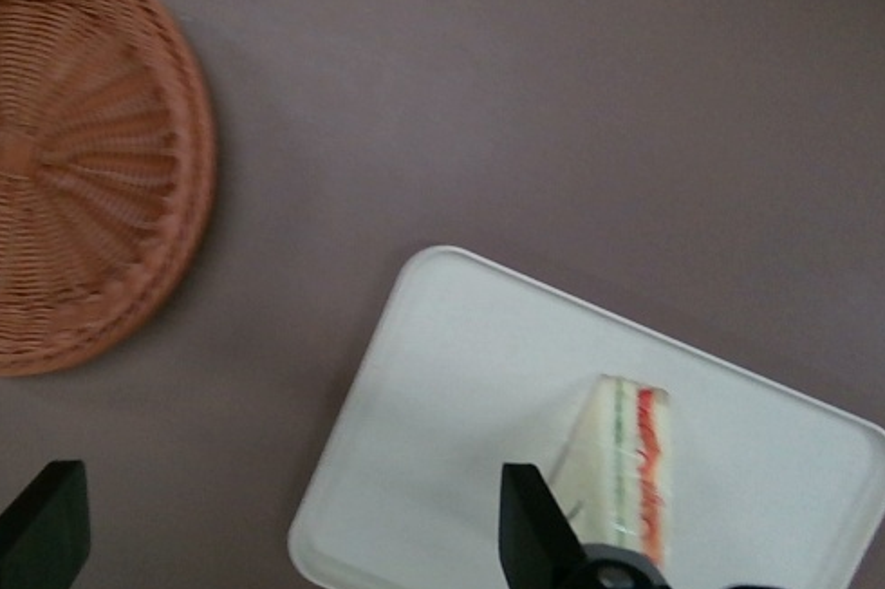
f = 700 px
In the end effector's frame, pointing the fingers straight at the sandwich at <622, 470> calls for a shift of 19 centimetres right and 14 centimetres down.
